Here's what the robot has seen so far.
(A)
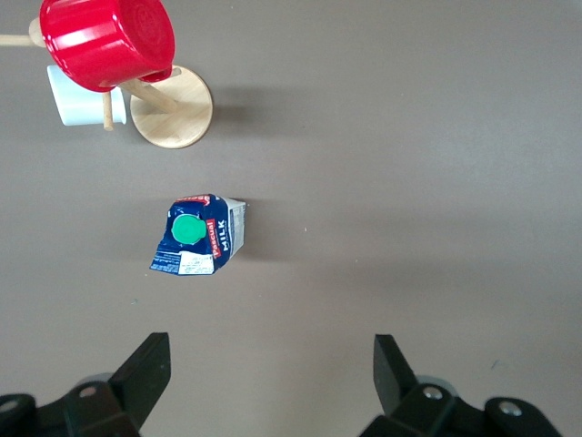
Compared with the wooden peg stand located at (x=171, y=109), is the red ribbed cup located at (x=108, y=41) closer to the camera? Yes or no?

yes

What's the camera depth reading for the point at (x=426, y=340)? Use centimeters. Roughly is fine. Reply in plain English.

From where the picture was taken, the point at (x=426, y=340) is about 60 cm away.

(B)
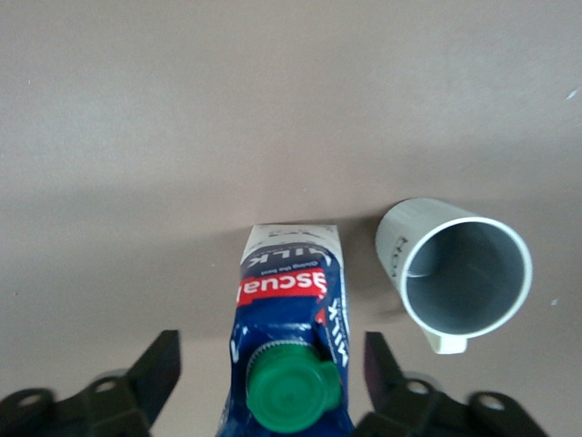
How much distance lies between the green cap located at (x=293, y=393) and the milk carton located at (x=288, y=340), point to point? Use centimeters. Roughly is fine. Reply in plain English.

The segment joining the green cap located at (x=293, y=393) and the milk carton located at (x=288, y=340) has a length of 2 cm.

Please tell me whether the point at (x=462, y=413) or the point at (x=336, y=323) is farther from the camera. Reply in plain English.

For the point at (x=462, y=413) versus the point at (x=336, y=323), the deeper object is the point at (x=336, y=323).

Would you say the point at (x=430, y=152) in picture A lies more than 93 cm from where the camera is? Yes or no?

no

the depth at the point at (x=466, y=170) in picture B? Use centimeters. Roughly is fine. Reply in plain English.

The distance between the lens and the point at (x=466, y=170) in picture B is 30 cm.

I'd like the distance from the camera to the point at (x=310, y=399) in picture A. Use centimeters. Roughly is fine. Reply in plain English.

The camera sees the point at (x=310, y=399) in picture A at a depth of 61 cm.

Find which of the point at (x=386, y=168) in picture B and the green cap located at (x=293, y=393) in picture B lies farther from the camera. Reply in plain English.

Of the point at (x=386, y=168) in picture B and the green cap located at (x=293, y=393) in picture B, the one sitting further away is the point at (x=386, y=168) in picture B.

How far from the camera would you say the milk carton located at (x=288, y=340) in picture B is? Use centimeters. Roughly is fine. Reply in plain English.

The milk carton located at (x=288, y=340) in picture B sits 13 cm from the camera.

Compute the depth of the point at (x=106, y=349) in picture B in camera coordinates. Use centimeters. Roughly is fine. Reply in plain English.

Along the camera's viewing axis, the point at (x=106, y=349) in picture B is 35 cm out.

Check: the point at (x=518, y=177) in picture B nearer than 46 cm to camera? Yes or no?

yes

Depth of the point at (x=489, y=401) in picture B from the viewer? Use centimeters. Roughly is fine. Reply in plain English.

The camera depth at the point at (x=489, y=401) in picture B is 10 cm.

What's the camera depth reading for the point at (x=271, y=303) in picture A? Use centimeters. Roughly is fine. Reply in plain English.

Seen from the camera, the point at (x=271, y=303) in picture A lies at a depth of 59 cm.

